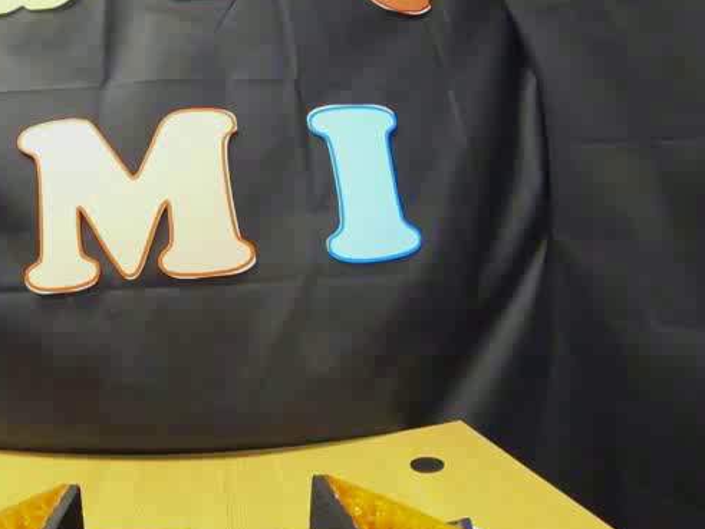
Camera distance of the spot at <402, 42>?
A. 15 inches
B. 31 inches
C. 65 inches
B
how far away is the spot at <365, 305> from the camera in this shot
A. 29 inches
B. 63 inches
A
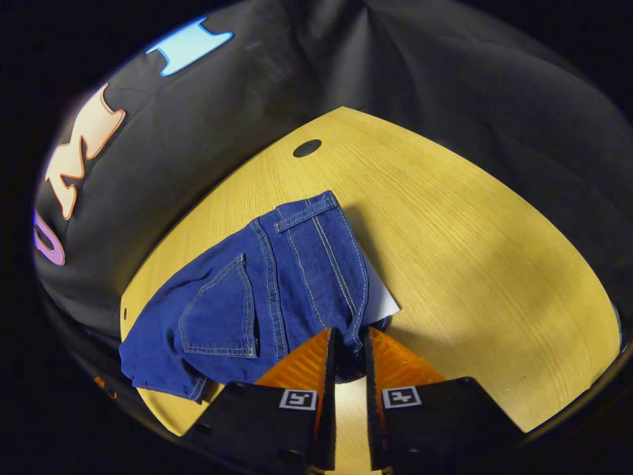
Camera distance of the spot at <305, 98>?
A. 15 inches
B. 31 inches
A
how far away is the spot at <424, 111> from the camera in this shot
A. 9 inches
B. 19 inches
B
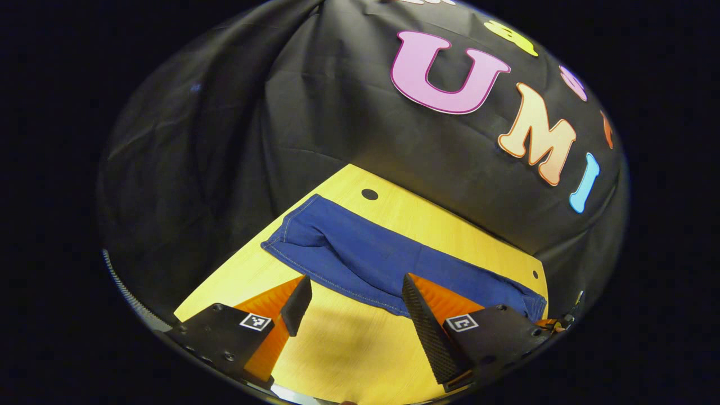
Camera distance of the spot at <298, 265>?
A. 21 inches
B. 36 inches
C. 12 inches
C
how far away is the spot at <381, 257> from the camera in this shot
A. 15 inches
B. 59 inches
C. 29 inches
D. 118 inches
A
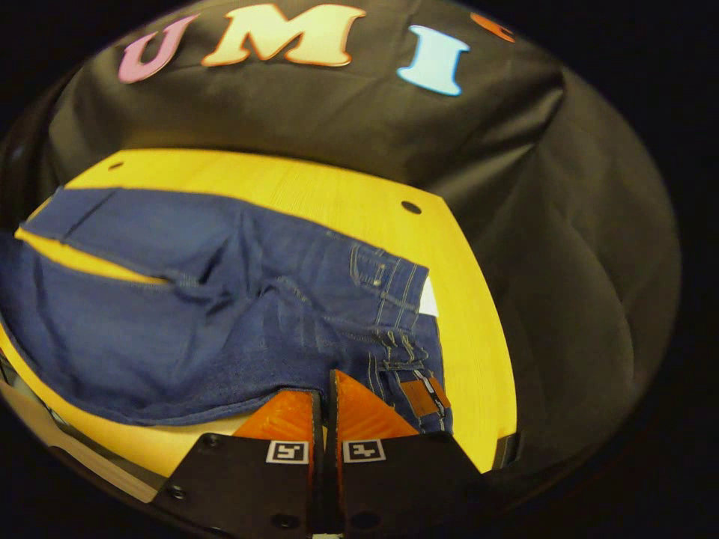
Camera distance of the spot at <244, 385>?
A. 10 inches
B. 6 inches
B
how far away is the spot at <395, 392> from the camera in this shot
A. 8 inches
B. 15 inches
A
